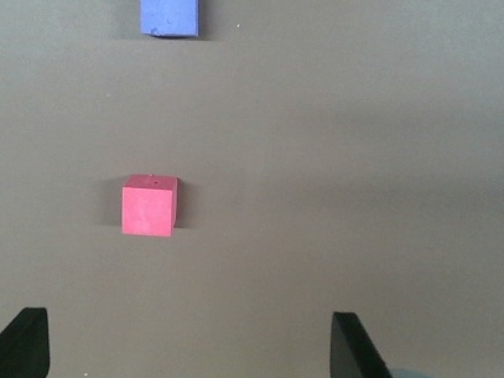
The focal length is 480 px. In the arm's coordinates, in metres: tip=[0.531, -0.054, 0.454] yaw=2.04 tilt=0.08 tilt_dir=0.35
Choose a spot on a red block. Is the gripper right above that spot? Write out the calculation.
Red block: pixel (151, 207)
Spot straight below the gripper: (216, 145)
Error right in the image ≈ -0.078 m
Error up in the image ≈ -0.066 m
Image right, in the arm's axes = (cos(yaw), sin(yaw)) = (cos(2.04), sin(2.04)) = (-0.452, 0.892)
Image up, in the arm's axes = (-sin(yaw), cos(yaw)) = (-0.892, -0.452)
Move = error right · image right + error up · image up = -0.078 · (-0.452, 0.892) + (-0.066) · (-0.892, -0.452) = (0.094, -0.040) m
Target = tip + move = (0.531, -0.054) + (0.094, -0.040) = (0.625, -0.094) m
Length of the move = √(0.094² + (-0.040)²) = 0.102 m
Lined up (within 0.02 m)? 0.102 ≥ 0.02, so no
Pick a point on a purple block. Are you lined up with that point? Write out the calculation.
Purple block: pixel (170, 6)
Spot straight below the gripper: (216, 145)
Error right in the image ≈ -0.046 m
Error up in the image ≈ 0.163 m
Image right, in the arm's axes = (cos(yaw), sin(yaw)) = (cos(2.04), sin(2.04)) = (-0.452, 0.892)
Image up, in the arm's axes = (-sin(yaw), cos(yaw)) = (-0.892, -0.452)
Move = error right · image right + error up · image up = -0.046 · (-0.452, 0.892) + 0.163 · (-0.892, -0.452) = (-0.125, -0.115) m
Target = tip + move = (0.531, -0.054) + (-0.125, -0.115) = (0.406, -0.169) m
Length of the move = √((-0.125)² + (-0.115)²) = 0.170 m
Lined up (within 0.02 m)? 0.170 ≥ 0.02, so no
